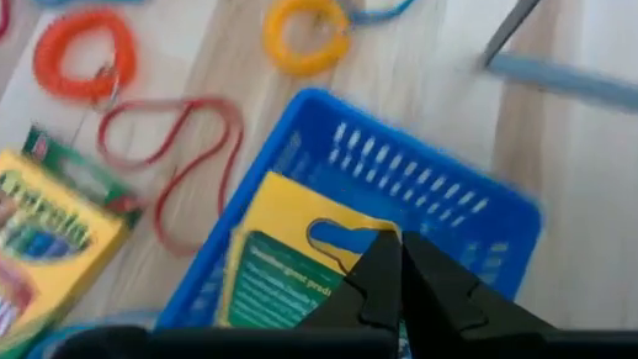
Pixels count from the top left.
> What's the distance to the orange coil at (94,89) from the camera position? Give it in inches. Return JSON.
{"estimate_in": 8.3}
